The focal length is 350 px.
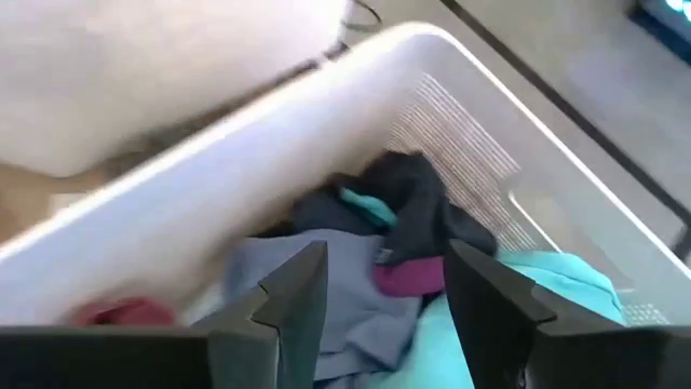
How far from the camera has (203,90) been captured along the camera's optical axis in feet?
1.06

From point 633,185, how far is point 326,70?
1.96 meters

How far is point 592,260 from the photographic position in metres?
0.20

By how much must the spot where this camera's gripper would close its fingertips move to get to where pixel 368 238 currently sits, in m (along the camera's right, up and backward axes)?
(0.002, -0.008, -0.118)

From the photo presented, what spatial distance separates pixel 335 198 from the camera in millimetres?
248

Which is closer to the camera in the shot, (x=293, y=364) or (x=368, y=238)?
(x=293, y=364)

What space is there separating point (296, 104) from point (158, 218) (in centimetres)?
8.3

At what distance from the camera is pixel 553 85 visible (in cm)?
175.2

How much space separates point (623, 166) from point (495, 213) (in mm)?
1861

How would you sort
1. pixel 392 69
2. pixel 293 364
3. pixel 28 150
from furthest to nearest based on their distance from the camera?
pixel 28 150 > pixel 392 69 > pixel 293 364

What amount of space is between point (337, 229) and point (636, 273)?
169 mm

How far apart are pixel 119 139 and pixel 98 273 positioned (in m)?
0.21

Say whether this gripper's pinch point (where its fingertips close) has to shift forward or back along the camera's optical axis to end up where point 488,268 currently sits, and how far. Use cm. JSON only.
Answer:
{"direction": "back", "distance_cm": 2.6}

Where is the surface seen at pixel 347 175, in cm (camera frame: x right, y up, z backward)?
(-0.1, 1.6, -26.1)

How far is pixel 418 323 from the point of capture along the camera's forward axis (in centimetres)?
20.2

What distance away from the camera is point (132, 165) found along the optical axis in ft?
1.06

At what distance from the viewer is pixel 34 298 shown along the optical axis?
142mm

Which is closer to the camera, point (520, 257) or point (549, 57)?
point (520, 257)

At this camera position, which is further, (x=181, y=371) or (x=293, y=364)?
(x=293, y=364)

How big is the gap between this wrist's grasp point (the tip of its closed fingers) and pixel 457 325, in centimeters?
2.9

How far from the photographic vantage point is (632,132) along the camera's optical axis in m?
1.74

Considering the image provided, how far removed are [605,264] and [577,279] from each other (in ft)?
0.06

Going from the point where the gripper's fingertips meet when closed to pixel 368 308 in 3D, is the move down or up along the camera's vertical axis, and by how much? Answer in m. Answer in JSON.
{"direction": "down", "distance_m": 0.048}

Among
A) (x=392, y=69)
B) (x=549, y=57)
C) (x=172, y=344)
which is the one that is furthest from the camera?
(x=549, y=57)

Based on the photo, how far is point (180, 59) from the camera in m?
0.28

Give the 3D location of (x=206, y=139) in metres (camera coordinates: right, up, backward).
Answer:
(-0.059, 0.024, -0.146)

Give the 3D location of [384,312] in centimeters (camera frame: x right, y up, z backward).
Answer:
(2.1, -6.8, -20.7)
